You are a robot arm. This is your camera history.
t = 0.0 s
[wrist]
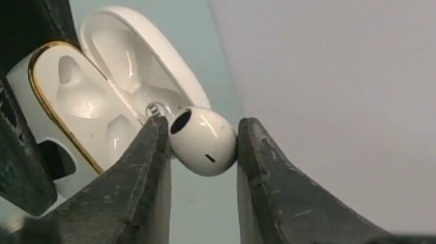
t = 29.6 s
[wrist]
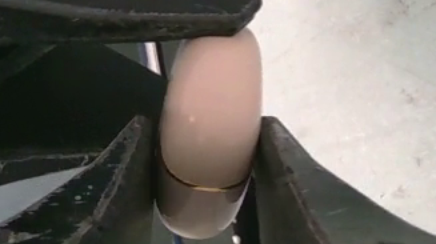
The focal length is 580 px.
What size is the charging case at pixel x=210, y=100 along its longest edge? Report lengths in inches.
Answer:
1.8 inches
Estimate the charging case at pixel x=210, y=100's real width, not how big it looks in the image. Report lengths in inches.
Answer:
0.8 inches
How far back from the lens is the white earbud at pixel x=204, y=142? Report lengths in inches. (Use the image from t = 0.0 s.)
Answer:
5.3 inches
